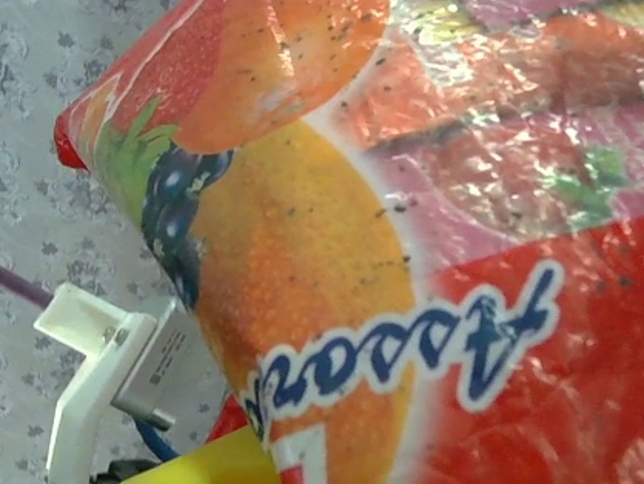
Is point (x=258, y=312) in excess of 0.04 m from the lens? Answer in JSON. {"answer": true}
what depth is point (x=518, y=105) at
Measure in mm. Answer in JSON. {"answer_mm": 62}
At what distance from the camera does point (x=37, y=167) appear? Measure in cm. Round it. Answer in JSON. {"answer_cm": 49}
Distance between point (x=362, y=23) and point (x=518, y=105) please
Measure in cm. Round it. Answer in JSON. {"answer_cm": 2}
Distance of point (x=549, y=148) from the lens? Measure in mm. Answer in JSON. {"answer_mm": 60}
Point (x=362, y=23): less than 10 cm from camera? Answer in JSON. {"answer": true}
